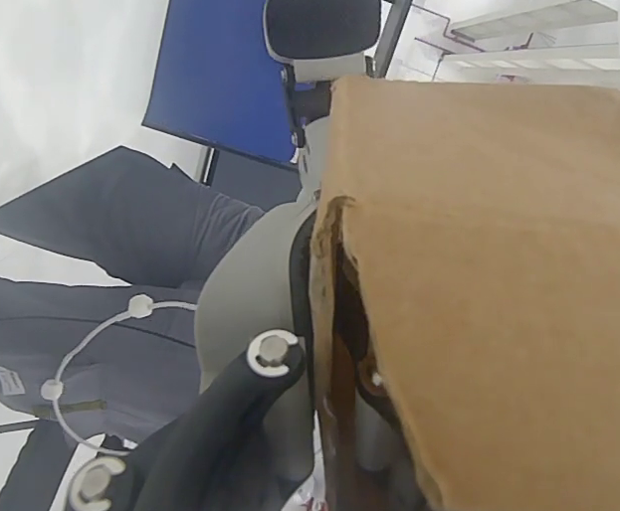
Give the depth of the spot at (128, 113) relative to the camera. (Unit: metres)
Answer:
0.53
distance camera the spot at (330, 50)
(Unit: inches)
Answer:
9
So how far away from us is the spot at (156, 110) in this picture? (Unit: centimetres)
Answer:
69
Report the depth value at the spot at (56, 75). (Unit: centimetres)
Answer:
34
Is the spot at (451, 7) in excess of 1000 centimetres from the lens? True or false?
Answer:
false
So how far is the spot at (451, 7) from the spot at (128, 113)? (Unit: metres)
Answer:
7.22
